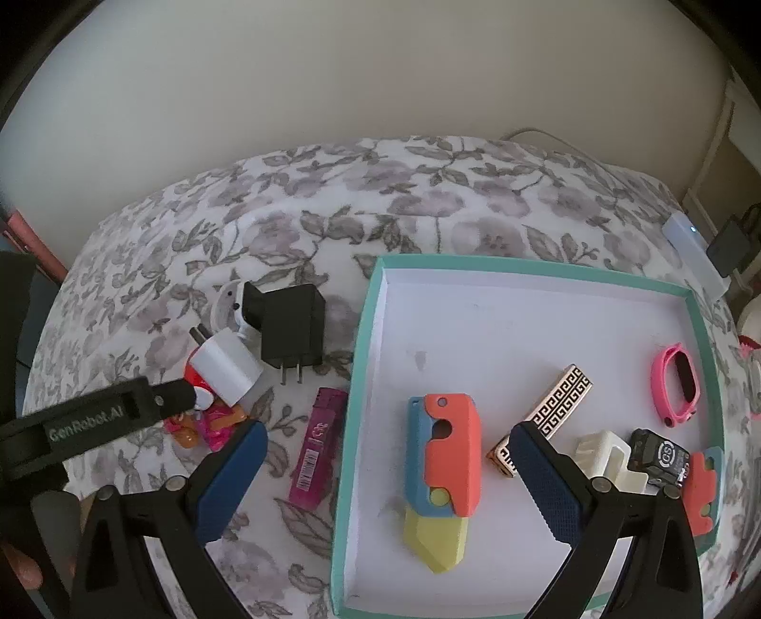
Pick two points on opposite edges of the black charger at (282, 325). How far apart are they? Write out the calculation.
Real span ≈ 6.7 cm
Opposite edges: (281, 383), (284, 288)
Span in the image = √((284 - 281)² + (383 - 288)²) = 95 px
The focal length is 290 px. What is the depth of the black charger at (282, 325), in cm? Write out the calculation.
Depth = focal length · real span / span in the image = 290 · 6.7 / 95 = 20.5 cm
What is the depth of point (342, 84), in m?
0.292
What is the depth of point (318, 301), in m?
0.207
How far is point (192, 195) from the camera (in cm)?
36.0
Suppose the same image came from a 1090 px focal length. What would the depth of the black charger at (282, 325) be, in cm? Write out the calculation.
Depth = focal length · real span / span in the image = 1090 · 6.7 / 95 = 76.9 cm
